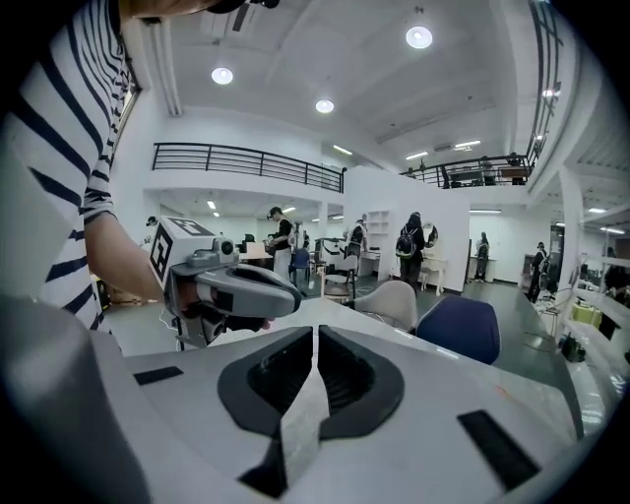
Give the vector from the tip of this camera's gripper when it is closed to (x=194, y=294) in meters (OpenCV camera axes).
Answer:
(-0.133, -0.006, 0.032)

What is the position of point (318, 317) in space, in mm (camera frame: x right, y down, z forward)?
(8, 288, 637)

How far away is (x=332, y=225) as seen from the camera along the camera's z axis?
5.666 meters

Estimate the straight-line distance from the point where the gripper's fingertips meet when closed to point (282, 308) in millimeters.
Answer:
41

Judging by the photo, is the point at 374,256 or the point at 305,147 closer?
the point at 374,256

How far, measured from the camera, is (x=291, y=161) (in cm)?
421.7

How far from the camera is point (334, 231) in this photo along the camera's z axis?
5678 millimetres

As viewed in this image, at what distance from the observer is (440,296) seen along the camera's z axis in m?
2.447

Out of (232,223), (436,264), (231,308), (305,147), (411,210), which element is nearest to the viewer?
(231,308)

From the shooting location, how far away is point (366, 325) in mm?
568

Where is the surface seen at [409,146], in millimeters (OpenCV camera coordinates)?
(4137, -4770, 5081)

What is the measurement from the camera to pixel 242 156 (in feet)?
11.249

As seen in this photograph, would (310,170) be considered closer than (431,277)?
No

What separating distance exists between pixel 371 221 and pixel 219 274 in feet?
14.658

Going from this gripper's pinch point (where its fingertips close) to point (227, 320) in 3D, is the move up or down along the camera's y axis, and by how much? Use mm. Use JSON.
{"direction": "down", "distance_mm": 39}

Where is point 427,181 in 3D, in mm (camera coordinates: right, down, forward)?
(3769, -2447, 4053)

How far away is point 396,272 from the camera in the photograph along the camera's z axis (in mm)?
3704

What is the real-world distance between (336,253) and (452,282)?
9.921ft

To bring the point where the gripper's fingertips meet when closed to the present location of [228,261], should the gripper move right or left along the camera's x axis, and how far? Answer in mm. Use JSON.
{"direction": "left", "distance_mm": 114}

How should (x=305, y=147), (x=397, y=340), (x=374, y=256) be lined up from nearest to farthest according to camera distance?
1. (x=397, y=340)
2. (x=374, y=256)
3. (x=305, y=147)

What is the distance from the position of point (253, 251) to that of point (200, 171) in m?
2.834

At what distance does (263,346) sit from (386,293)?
1104 millimetres

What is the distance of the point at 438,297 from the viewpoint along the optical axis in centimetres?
240.1

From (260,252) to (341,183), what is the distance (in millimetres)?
4099

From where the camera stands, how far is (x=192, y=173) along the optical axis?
9.328 feet

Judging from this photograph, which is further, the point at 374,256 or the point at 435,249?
the point at 374,256

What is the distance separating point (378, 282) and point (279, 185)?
3867mm
